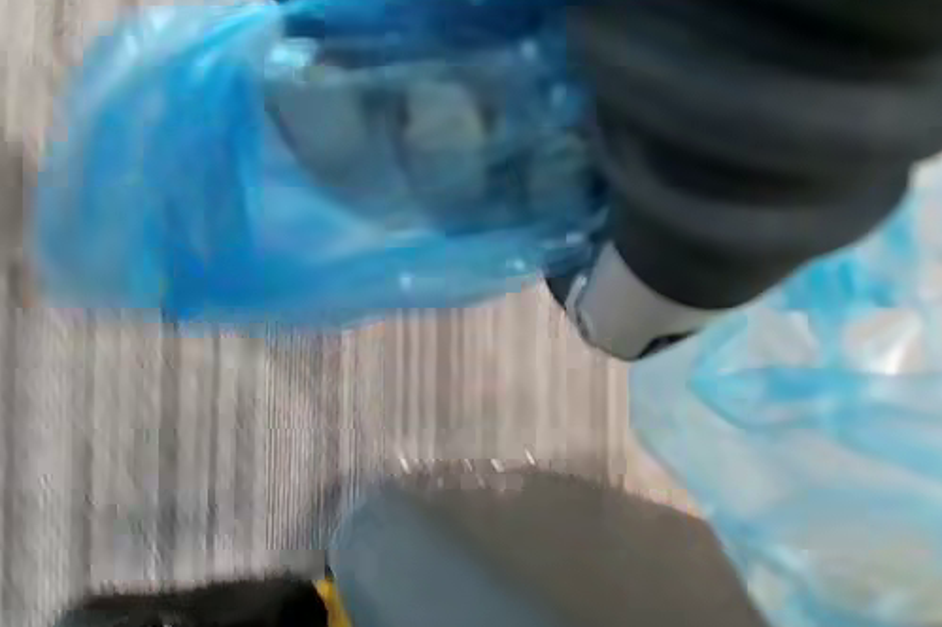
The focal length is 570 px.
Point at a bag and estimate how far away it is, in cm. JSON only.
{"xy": [361, 150], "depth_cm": 8.5}
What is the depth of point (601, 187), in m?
0.086
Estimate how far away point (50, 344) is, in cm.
38.4
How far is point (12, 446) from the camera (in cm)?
37.0
